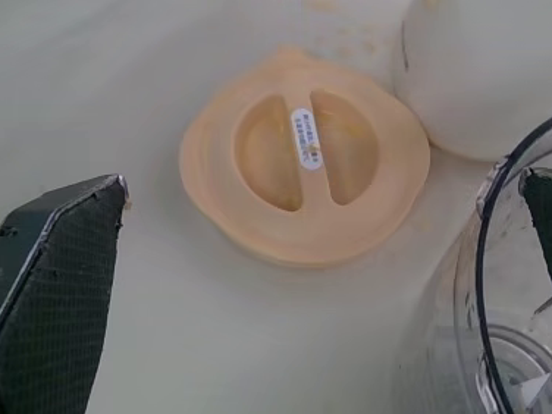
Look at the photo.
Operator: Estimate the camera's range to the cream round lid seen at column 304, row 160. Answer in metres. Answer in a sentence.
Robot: The cream round lid seen at column 304, row 160 has a depth from the camera of 0.30 metres.
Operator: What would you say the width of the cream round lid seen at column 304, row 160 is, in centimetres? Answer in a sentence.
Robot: From the image, the width of the cream round lid seen at column 304, row 160 is estimated at 12 centimetres.
